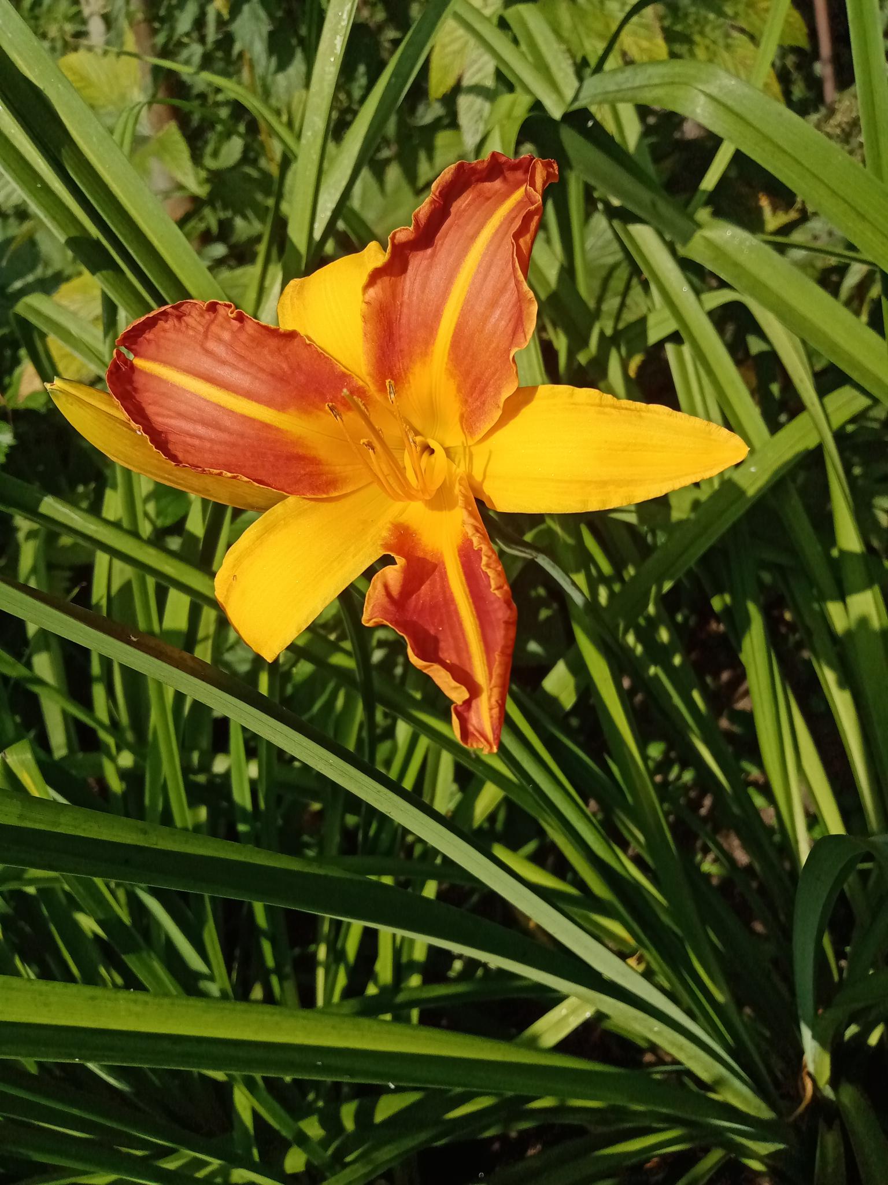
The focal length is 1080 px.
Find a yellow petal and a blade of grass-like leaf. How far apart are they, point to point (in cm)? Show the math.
Yellow petal: at (591, 453), depth ≈ 21.1 cm
Blade of grass-like leaf: at (729, 505), depth ≈ 28.5 cm
Difference across the image ≈ 4.7 cm
Depth difference = 28.5 − 21.1 = 7.4 cm
Total distance = √(difference across the image² + depth difference²) = √(4.7² + 7.4²) = 8.8 cm
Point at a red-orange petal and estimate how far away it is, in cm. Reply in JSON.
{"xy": [458, 298], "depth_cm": 22.3}
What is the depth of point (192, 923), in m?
0.310
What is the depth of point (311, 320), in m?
0.245
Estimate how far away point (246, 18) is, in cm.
37.8
